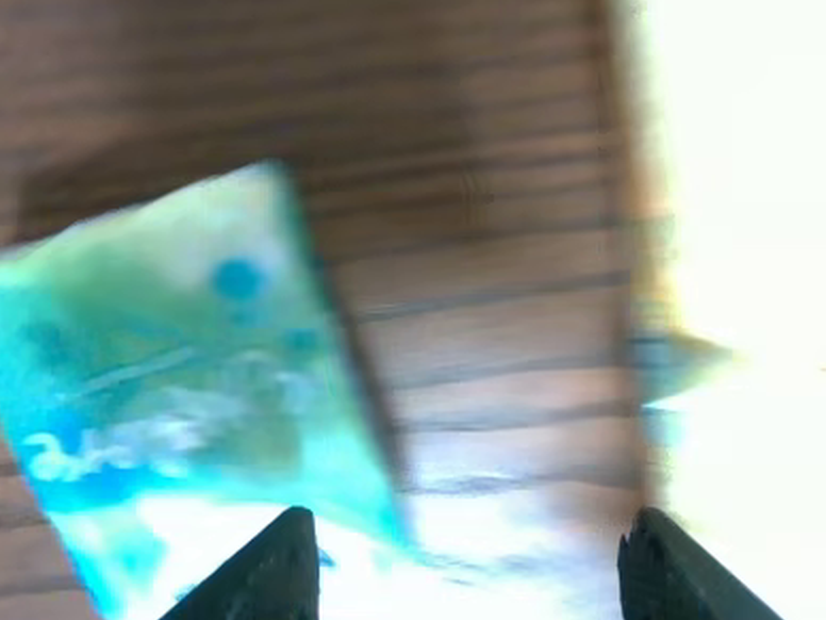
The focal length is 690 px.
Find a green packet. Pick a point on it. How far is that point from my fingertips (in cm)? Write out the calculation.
Where the fingertips would meet: pixel (459, 549), depth ≈ 9.5 cm
Green packet: pixel (145, 327), depth ≈ 10.0 cm
Ahead = object depth − fingertip depth = 10.0 − 9.5 = 0.5 cm
Right of the fingertips ≈ -4.6 cm
Down from the fingertips ≈ -3.0 cm
Straight-line distance = √(ahead² + right² + down²) = √(0.5² + (-4.6)² + (-3.0)²) = 5.5 cm
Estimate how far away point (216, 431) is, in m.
0.105
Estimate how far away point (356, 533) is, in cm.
13.2
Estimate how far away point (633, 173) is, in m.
0.141
